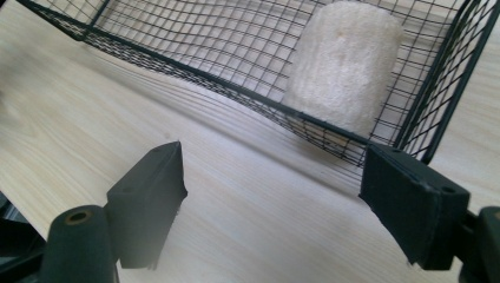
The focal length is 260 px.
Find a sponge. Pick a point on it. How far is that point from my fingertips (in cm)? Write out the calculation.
Where the fingertips would meet: pixel (269, 156), depth ≈ 11.2 cm
Sponge: pixel (349, 41), depth ≈ 15.0 cm
Forward = object depth − fingertip depth = 15.0 − 11.2 = 3.8 cm
Right of the fingertips ≈ 5.0 cm
Down from the fingertips ≈ -6.5 cm
Total distance = √(forward² + right² + down²) = √(3.8² + 5.0² + (-6.5)²) = 9.0 cm
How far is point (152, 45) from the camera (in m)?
0.283
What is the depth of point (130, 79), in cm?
27.8
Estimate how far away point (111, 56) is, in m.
0.297
